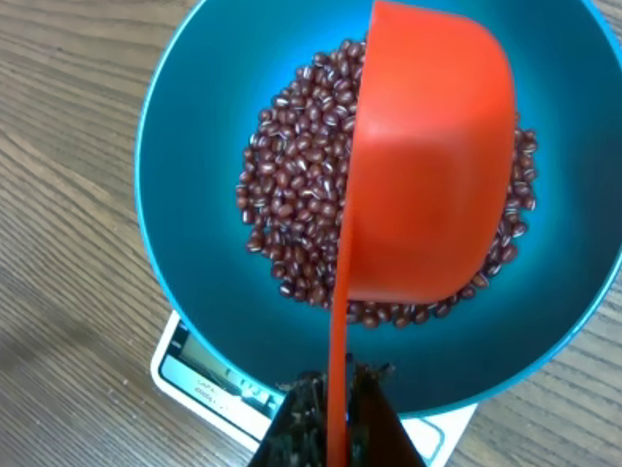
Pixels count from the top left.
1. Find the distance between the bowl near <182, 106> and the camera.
about 19.7 cm
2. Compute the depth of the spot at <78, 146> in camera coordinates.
about 31.6 cm
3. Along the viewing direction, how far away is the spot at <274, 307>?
about 21.4 cm
